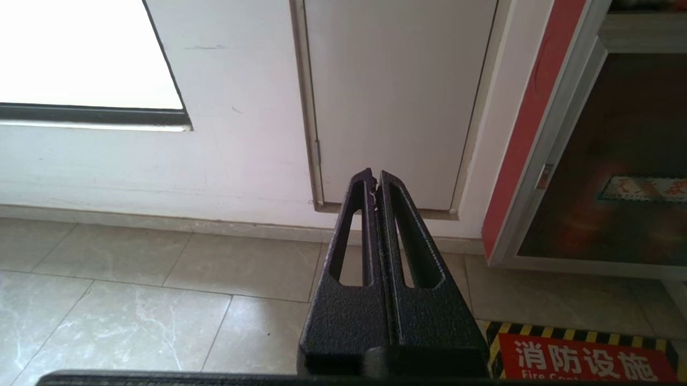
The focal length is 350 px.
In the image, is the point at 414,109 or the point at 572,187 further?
the point at 414,109

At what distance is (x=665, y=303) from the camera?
4.186ft

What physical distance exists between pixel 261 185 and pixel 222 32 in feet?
1.874

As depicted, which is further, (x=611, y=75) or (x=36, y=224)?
(x=36, y=224)

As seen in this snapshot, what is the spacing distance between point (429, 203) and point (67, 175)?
5.027 ft

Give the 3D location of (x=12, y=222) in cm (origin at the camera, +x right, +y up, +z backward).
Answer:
(-165.2, -13.3, -172.0)

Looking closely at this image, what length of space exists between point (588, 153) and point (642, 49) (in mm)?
262

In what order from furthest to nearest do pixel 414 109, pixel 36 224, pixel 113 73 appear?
pixel 36 224 > pixel 113 73 > pixel 414 109

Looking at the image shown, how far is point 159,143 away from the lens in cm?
130.5

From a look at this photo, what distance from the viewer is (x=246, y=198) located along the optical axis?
4.713ft

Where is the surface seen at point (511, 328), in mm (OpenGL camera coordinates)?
(580, -465, -1221)

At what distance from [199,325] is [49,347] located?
1.724ft

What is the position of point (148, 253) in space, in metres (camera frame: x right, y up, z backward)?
(-0.870, -0.252, -1.534)

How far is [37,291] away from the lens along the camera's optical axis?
141.3 cm

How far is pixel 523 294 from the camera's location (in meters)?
1.316

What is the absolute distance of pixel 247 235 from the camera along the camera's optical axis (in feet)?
5.161

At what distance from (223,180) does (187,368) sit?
0.680 meters

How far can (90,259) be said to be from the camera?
5.000 feet

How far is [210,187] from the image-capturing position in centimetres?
142.5

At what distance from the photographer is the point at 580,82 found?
78.2cm

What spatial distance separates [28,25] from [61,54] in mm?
109

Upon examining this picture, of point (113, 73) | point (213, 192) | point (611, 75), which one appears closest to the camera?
point (611, 75)

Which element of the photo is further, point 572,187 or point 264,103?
point 264,103
